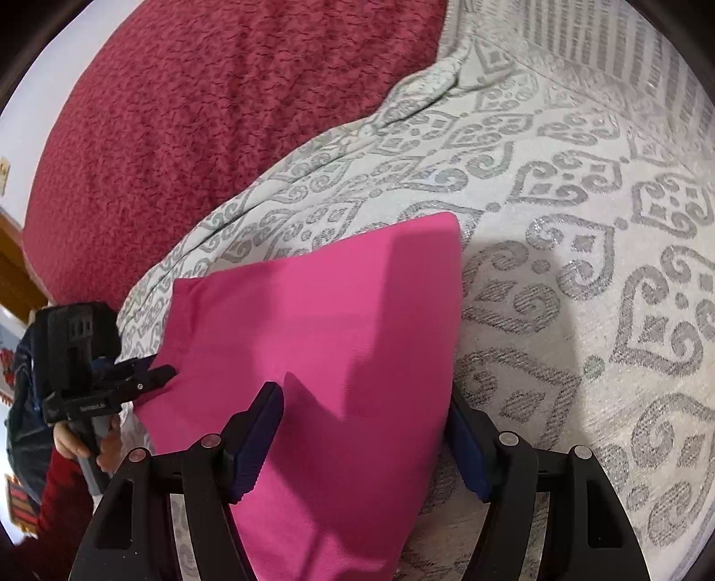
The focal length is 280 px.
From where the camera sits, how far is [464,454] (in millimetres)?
80

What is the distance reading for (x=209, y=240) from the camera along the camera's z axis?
0.367 m

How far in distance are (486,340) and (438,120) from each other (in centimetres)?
29.6

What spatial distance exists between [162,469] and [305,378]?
0.083m

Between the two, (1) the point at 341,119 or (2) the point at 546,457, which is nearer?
(2) the point at 546,457

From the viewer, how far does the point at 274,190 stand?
0.330 m

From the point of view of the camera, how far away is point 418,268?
137mm

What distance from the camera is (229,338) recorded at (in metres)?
0.182

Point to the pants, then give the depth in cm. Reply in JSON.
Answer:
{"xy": [322, 339], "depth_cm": 14.1}

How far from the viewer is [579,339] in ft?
0.316

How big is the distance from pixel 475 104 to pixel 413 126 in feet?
0.305

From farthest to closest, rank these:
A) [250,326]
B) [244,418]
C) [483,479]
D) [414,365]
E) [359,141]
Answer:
[359,141], [250,326], [414,365], [244,418], [483,479]

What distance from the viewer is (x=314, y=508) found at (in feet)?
0.315

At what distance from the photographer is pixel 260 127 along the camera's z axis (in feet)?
1.026

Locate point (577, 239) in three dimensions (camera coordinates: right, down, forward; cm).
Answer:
(13.0, -4.2, 12.1)

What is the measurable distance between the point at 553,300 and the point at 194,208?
19.58 inches

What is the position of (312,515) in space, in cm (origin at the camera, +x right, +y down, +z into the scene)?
(-2.0, 8.9, 9.5)

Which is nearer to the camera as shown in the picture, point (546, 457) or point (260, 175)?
point (546, 457)
